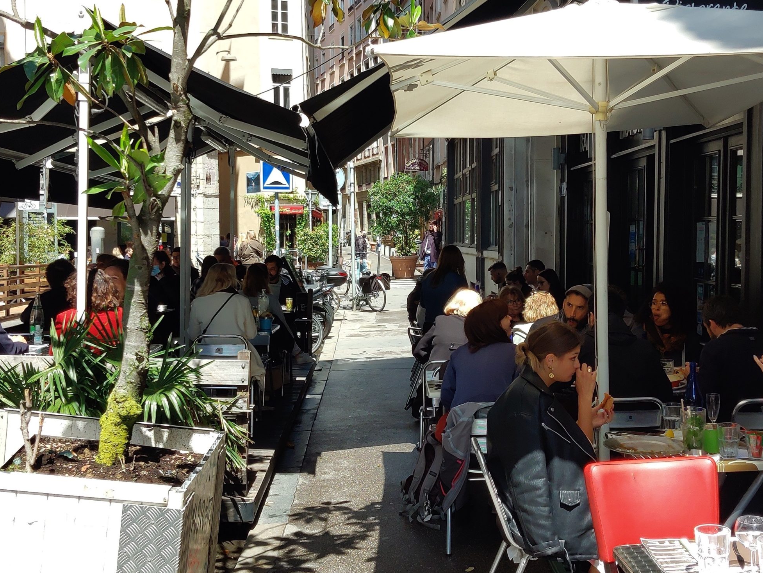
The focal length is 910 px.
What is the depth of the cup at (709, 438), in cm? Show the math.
Edge pixels: (710, 422), (711, 454)
True span ≈ 14.1 cm
Apparent span = √((711 − 710)² + (454 − 422)²) = 32 px
Depth = focal length × true span ÷ apparent span = 910 × 14.1 ÷ 32 = 401.0 cm
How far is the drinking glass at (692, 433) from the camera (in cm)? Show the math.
Edge pixels: (694, 406), (692, 455)
True span ≈ 21.9 cm
Apparent span = √((694 − 692)² + (455 − 406)²) = 49 px
Depth = focal length × true span ÷ apparent span = 910 × 21.9 ÷ 49 = 406.7 cm
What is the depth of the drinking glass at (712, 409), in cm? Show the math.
Edge pixels: (712, 392), (712, 422)
True span ≈ 14.5 cm
Apparent span = 422 − 392 = 30 px
Depth = focal length × true span ÷ apparent span = 910 × 14.5 ÷ 30 = 439.8 cm
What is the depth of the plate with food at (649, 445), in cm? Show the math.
Edge pixels: (604, 443), (683, 449)
True span ≈ 37.1 cm
Apparent span = √((683 − 604)² + (449 − 443)²) = 79 px
Depth = focal length × true span ÷ apparent span = 910 × 37.1 ÷ 79 = 427.4 cm
